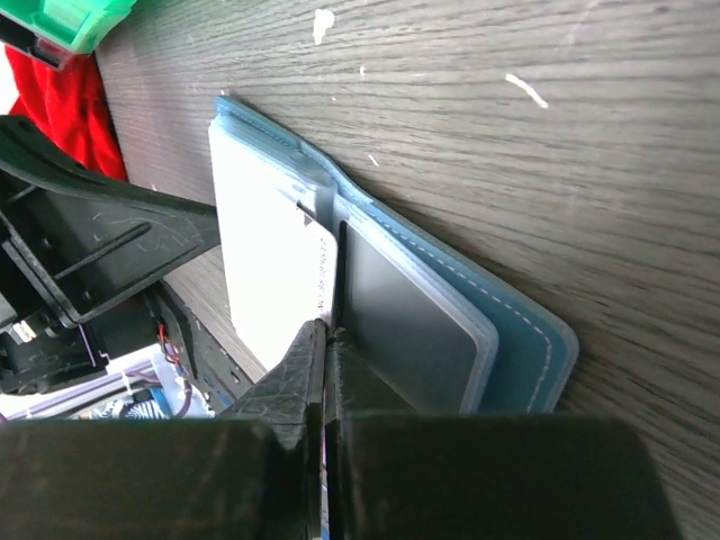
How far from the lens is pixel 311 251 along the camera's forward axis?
13.9 centimetres

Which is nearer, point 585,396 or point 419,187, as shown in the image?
point 585,396

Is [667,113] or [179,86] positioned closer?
[667,113]

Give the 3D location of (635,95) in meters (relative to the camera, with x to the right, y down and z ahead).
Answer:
(0.039, -0.025, 0.070)

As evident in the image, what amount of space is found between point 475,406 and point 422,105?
2.58 inches

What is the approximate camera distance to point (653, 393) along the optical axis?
82mm

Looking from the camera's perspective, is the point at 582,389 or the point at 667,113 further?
the point at 582,389

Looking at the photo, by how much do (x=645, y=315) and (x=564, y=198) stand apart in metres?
0.023

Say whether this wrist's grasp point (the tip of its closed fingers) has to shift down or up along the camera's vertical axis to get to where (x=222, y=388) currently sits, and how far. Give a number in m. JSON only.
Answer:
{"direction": "down", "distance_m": 0.076}

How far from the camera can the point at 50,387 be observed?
410 millimetres

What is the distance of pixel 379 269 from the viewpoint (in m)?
0.120

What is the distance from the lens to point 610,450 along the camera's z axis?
3.3 centimetres

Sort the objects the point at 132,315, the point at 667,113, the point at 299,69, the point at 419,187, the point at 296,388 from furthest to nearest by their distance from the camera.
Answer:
the point at 132,315
the point at 299,69
the point at 419,187
the point at 296,388
the point at 667,113

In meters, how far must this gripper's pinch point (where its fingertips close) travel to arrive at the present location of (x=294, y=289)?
0.019

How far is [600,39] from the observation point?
0.234 feet

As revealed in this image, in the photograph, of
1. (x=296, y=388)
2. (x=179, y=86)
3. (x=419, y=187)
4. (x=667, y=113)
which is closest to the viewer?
(x=667, y=113)

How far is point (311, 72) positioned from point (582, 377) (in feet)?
0.338

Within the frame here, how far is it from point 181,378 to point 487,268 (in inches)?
20.54

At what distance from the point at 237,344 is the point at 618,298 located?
0.258 meters

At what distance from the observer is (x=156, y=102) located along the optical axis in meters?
0.279

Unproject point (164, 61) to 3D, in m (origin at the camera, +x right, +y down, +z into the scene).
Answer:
(-0.100, -0.106, 0.243)

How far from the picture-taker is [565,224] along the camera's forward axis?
0.281ft

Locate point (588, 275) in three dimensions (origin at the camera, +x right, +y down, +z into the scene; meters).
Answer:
(0.039, 0.001, 0.085)

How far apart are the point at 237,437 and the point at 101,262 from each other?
0.221 metres

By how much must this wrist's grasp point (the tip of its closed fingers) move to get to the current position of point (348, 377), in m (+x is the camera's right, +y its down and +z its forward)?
(0.008, 0.002, -0.052)

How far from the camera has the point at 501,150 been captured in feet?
0.301

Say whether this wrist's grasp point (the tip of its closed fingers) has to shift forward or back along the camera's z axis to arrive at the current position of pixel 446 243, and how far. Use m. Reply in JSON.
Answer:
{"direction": "back", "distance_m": 0.036}
